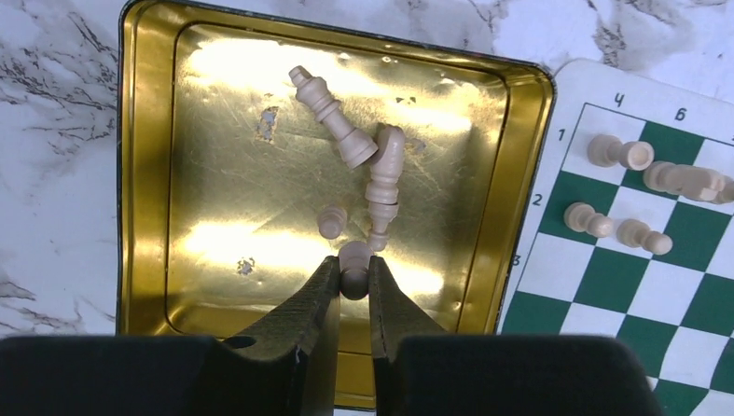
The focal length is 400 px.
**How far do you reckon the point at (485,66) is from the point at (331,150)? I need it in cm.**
8.7 centimetres

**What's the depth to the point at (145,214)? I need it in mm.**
190 millimetres

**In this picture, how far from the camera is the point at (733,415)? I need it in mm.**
263 millimetres

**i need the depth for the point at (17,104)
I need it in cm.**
20.6 centimetres

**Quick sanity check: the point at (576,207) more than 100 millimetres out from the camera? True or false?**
true

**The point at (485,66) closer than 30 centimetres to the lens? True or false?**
true

